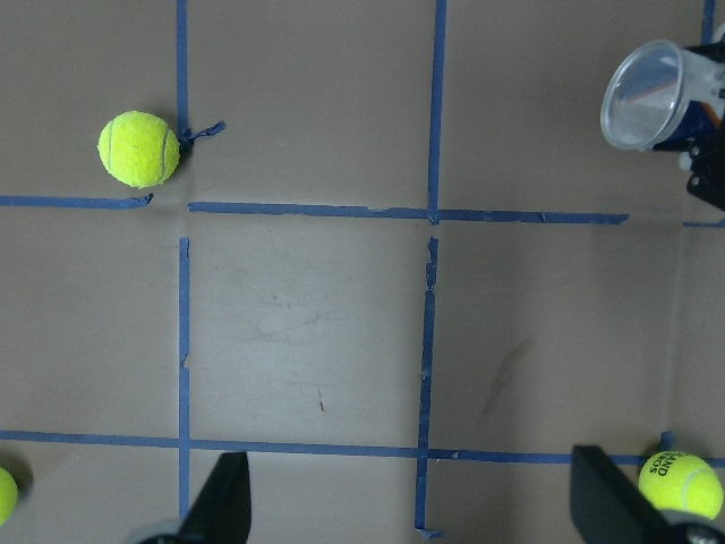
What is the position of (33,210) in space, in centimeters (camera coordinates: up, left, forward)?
(5.9, 32.5, 50.8)

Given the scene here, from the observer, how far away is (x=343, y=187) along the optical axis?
1.641 feet

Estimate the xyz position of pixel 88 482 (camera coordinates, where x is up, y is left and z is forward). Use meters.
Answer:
(-0.218, 0.287, 0.538)

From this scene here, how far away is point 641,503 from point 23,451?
606 millimetres

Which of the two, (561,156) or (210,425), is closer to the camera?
(561,156)

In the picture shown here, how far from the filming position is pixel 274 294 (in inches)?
20.19

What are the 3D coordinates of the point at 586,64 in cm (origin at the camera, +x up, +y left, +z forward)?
(19.1, -20.2, 48.3)

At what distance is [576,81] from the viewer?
0.485m

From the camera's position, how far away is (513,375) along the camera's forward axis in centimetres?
51.7

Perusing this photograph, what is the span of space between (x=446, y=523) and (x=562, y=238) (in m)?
0.309

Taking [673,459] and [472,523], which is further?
[472,523]

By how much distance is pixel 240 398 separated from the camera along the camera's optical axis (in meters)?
0.525

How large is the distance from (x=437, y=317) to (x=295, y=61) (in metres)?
0.278

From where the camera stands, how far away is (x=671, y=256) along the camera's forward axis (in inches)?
19.73

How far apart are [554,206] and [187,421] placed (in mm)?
419

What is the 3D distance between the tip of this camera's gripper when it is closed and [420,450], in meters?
0.388

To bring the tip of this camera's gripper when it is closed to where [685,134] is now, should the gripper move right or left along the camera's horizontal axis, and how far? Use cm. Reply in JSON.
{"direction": "right", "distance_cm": 19.2}

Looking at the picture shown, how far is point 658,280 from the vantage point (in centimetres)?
50.4

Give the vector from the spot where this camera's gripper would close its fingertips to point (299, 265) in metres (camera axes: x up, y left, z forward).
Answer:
(0.064, 0.078, 0.349)

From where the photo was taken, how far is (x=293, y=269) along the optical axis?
1.672ft

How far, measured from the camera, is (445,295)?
20.06 inches

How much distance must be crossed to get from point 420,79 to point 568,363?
12.10 inches

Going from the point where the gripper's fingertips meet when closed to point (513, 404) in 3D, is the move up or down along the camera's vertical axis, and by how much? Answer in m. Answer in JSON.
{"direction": "down", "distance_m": 0.074}

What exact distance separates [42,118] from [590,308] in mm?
558
